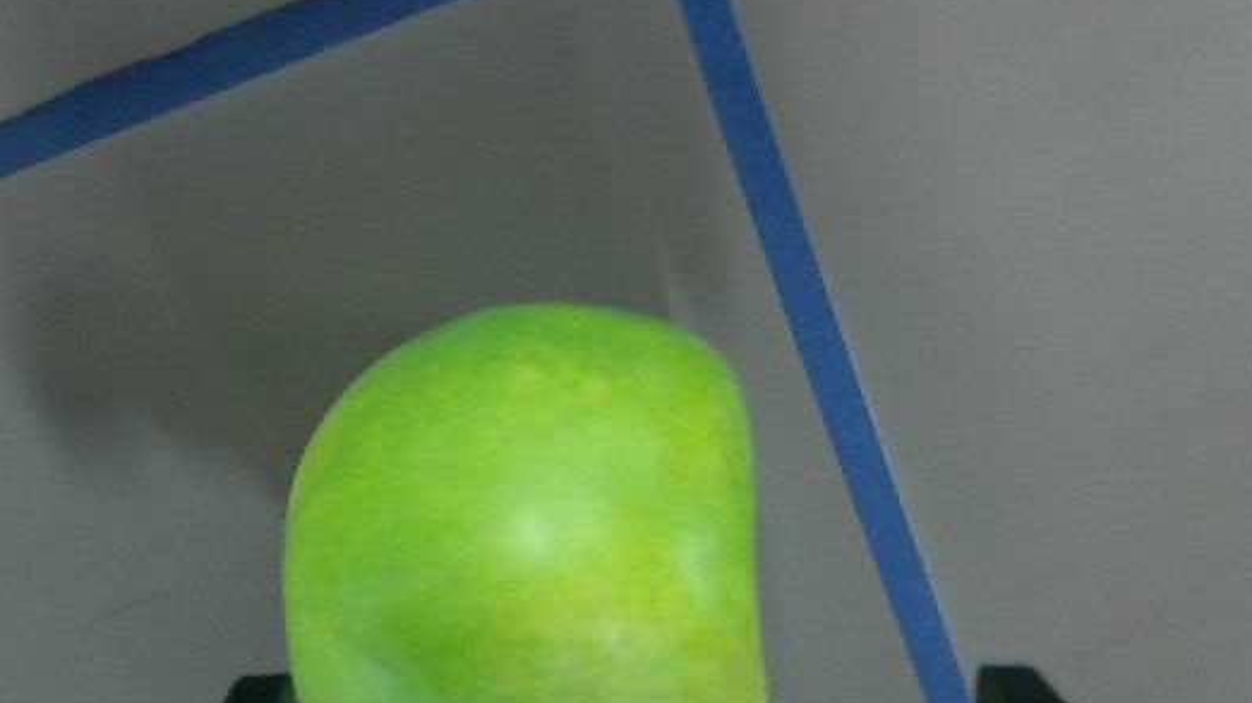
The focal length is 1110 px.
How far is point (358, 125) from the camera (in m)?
0.201
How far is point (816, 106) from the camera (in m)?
0.218
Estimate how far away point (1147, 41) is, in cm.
23.2
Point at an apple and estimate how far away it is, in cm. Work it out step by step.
Pixel: (521, 581)
Edge pixels: (283, 591), (755, 564)
Apparent size = sqrt((755 - 283)^2 + (591 - 564)^2) = 473 px
True size: about 6.8 cm
Distance = focal length * true size / apparent size = 1110 * 6.8 / 473 = 16.0 cm
